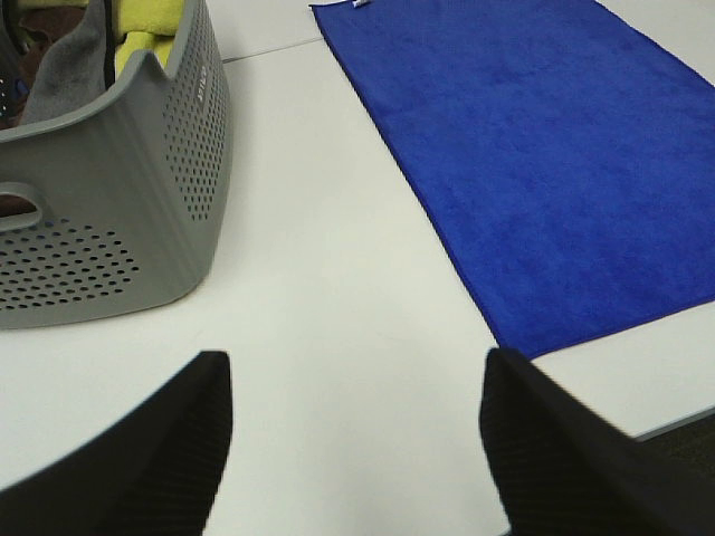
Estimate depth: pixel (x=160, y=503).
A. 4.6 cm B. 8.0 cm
B
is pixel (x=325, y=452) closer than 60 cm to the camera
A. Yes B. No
A
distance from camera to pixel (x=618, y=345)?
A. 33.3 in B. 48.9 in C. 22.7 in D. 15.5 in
D
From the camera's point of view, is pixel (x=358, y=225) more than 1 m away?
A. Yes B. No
B
